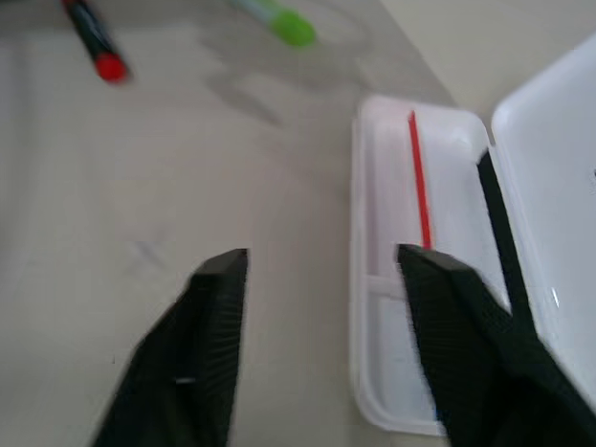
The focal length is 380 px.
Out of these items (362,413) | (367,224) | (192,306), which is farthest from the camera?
(367,224)

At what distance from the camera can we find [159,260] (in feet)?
0.620

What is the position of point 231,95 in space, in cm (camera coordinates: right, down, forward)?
(-4.6, -8.8, 25.8)

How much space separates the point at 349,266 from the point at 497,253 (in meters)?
0.088

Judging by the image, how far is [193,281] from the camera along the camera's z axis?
7.6 centimetres

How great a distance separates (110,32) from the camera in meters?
0.277

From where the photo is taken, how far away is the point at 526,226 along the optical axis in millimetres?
203

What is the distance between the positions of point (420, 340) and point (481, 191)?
0.179 meters

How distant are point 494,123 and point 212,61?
199 millimetres

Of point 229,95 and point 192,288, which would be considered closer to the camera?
point 192,288

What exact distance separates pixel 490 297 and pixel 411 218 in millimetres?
151

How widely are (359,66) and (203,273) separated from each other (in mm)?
262

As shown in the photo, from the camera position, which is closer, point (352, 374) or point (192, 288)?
point (192, 288)

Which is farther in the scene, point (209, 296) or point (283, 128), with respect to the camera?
point (283, 128)

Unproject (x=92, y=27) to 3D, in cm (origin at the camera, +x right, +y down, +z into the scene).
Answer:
(-13.4, -12.8, 24.2)

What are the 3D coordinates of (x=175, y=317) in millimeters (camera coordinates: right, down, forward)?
(-22, 17, 69)

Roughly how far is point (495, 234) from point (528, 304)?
46mm

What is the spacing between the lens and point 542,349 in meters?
0.064

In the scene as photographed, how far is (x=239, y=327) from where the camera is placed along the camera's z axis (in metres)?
0.086

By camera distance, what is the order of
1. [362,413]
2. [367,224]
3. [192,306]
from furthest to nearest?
1. [367,224]
2. [362,413]
3. [192,306]

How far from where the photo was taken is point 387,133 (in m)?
0.254

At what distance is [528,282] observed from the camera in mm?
188

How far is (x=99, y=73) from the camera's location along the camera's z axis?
23.7 cm
